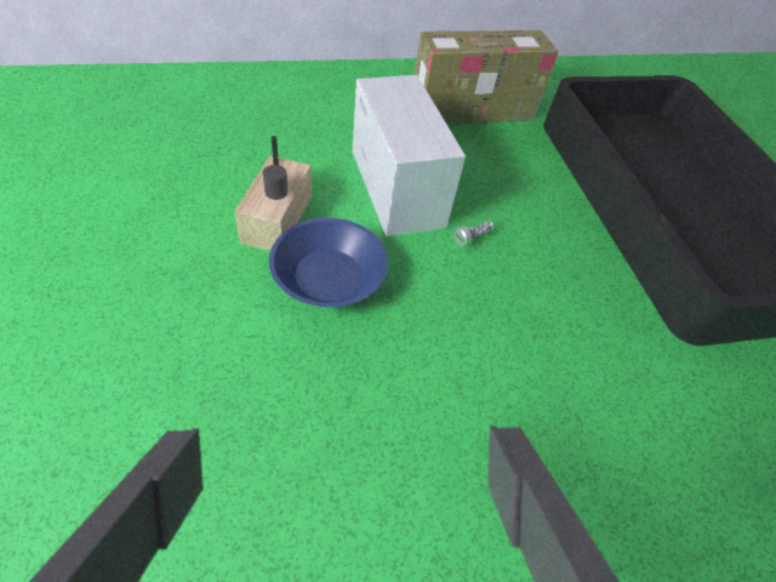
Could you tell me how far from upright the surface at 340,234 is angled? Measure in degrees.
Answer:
About 41 degrees.
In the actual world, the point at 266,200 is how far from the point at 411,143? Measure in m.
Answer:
About 0.11 m.
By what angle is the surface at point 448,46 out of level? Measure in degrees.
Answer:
About 1 degree.
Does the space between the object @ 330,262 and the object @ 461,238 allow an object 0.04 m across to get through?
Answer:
Yes.
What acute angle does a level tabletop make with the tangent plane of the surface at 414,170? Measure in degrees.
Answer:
About 90 degrees.
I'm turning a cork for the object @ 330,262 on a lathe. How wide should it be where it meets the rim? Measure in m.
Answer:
About 0.07 m.
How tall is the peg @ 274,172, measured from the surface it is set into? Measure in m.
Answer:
About 0.02 m.
